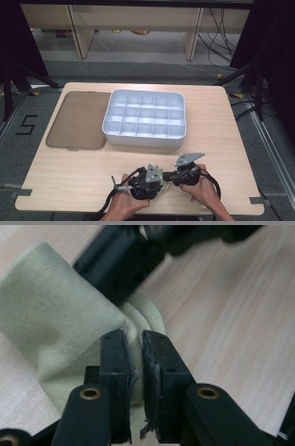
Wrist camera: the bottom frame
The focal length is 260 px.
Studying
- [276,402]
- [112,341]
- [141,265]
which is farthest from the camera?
[276,402]

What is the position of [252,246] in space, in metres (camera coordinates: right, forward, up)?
(0.072, 0.190, 0.062)

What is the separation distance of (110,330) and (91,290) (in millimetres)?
17

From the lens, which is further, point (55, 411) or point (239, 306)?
point (239, 306)

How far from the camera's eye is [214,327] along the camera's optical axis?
0.518 feet

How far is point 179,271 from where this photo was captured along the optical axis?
172 millimetres

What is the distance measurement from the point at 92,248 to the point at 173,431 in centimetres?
8.2

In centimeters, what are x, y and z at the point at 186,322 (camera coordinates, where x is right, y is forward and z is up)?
(2.2, 15.6, 0.8)

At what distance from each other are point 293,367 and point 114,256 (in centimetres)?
11.7

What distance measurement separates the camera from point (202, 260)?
7.02 inches

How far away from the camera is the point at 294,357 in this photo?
0.518 ft

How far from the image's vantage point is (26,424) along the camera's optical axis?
118 millimetres

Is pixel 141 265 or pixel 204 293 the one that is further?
pixel 204 293

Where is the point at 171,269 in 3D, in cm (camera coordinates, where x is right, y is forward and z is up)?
(1.5, 17.1, 4.2)

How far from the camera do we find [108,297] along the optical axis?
114 mm

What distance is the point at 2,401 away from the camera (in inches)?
4.71

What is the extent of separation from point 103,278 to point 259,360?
0.329 feet

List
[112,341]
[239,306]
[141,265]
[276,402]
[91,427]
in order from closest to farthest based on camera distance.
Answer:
[91,427], [112,341], [141,265], [276,402], [239,306]

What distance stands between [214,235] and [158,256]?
23mm

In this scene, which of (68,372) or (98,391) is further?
(68,372)

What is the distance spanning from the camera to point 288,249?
0.19m

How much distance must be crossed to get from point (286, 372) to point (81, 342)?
4.66 inches

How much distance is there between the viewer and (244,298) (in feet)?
0.56
